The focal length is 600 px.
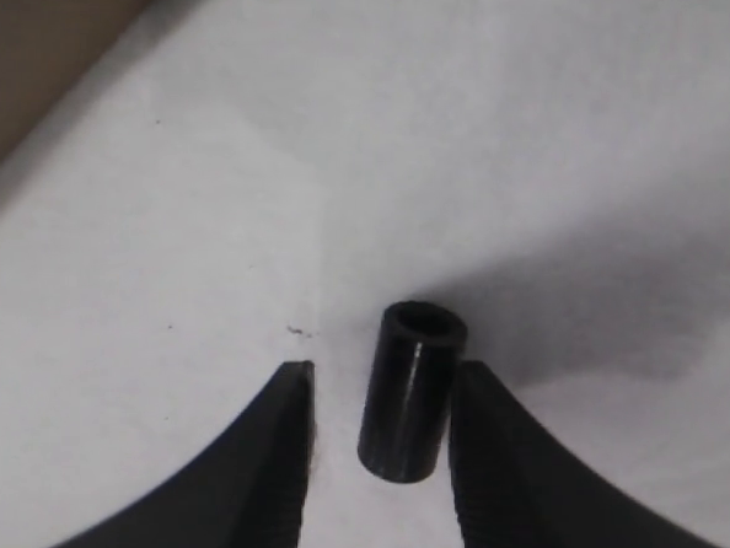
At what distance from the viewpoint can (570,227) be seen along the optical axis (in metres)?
0.116

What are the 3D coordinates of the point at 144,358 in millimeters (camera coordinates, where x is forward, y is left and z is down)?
(163, 58, 22)

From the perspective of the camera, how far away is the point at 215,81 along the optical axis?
0.132 metres

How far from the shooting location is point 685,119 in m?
0.104

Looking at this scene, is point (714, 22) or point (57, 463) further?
point (57, 463)

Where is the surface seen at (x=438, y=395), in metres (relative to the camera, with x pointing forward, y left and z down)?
(0.116, -0.014, 0.023)

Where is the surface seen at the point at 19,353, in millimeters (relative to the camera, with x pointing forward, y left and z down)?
(178, 99, 22)

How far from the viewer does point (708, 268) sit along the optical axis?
0.110 metres

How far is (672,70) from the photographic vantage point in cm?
10.3

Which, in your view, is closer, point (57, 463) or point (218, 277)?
point (218, 277)

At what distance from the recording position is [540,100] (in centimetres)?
11.1

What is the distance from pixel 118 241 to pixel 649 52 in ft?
0.415

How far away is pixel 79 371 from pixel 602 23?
0.156 meters

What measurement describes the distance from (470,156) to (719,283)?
52 mm

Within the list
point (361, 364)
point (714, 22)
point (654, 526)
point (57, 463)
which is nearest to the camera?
point (654, 526)

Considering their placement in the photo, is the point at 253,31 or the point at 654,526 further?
the point at 253,31

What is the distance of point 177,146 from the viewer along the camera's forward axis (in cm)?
14.0

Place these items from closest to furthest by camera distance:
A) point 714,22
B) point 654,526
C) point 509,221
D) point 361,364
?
point 654,526 < point 714,22 < point 509,221 < point 361,364

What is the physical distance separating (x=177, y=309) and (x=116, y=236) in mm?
24

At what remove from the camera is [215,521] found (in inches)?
2.76

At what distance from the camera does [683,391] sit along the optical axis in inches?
4.67

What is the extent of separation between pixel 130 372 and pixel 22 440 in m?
0.052
